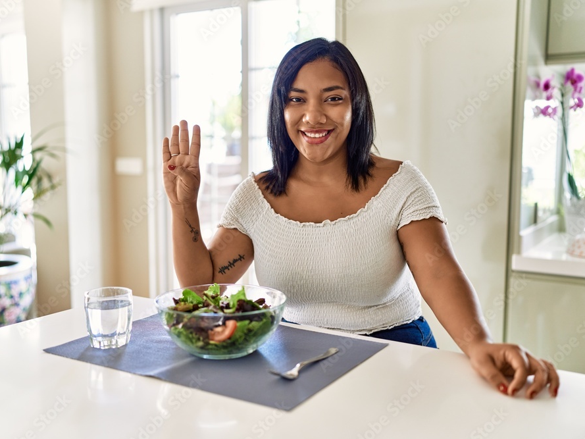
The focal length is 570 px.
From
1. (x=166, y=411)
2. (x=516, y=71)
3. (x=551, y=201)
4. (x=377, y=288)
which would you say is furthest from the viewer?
(x=551, y=201)

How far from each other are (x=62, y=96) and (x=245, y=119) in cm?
101

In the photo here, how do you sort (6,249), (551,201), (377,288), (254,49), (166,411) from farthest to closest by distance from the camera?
1. (6,249)
2. (254,49)
3. (551,201)
4. (377,288)
5. (166,411)

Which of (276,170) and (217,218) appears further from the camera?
(217,218)

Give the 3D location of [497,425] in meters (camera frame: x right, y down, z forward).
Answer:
(0.28, 0.28, 0.78)

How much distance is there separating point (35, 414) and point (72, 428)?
0.09 meters

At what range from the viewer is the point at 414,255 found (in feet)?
4.62

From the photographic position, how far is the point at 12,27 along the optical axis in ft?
12.4

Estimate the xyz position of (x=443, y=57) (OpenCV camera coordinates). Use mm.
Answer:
(546, -586, 2057)

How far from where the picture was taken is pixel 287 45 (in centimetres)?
284

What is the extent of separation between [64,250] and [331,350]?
8.35ft

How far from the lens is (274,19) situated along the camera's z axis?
2862mm

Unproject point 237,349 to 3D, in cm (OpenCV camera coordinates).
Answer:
(-9, 22, 98)

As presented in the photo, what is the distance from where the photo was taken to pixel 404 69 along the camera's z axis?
214 centimetres

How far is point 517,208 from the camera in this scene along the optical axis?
1.97 m

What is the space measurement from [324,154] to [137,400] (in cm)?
91

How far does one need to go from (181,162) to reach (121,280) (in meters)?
2.22

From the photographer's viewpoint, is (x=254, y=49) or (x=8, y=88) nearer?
(x=254, y=49)

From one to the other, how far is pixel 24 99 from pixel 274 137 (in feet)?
9.26

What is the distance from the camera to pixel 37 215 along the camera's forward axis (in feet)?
10.3

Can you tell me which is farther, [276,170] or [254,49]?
[254,49]

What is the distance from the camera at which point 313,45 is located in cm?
157

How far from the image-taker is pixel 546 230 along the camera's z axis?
2.33 meters
